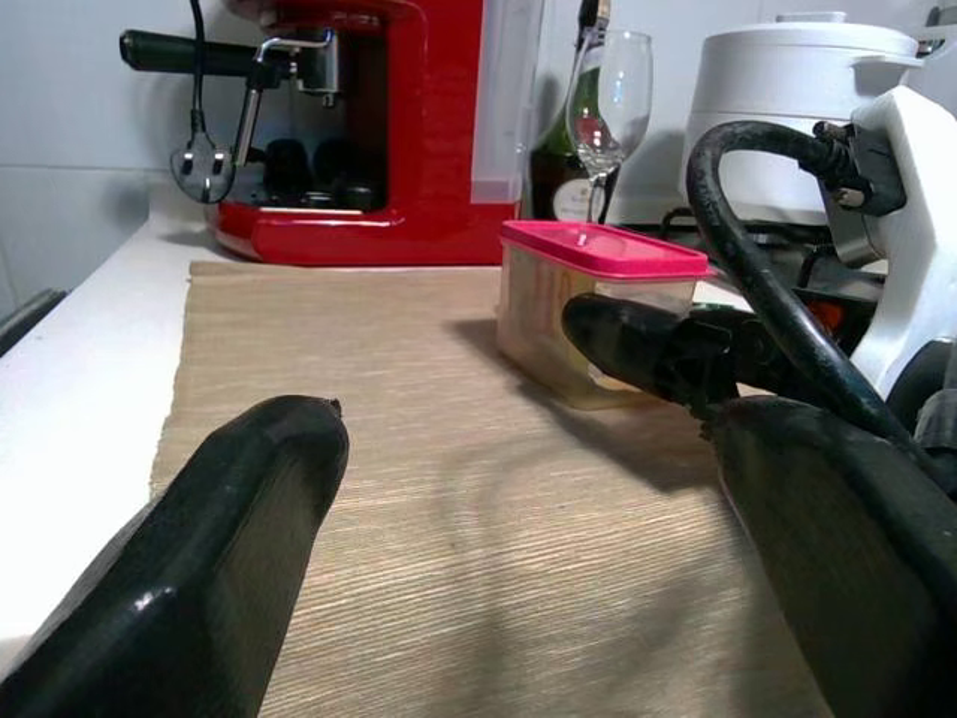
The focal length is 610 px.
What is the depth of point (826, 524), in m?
0.07
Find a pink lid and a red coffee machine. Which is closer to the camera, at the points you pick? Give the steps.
Pink lid: pixel (600, 250), depth ≈ 25.1 cm
Red coffee machine: pixel (423, 81), depth ≈ 44.0 cm
Comparison: 25.1 < 44.0
Closer to the camera: pink lid
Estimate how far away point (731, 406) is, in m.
0.10
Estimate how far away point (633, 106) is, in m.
0.57
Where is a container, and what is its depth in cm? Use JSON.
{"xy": [557, 261], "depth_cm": 25.0}
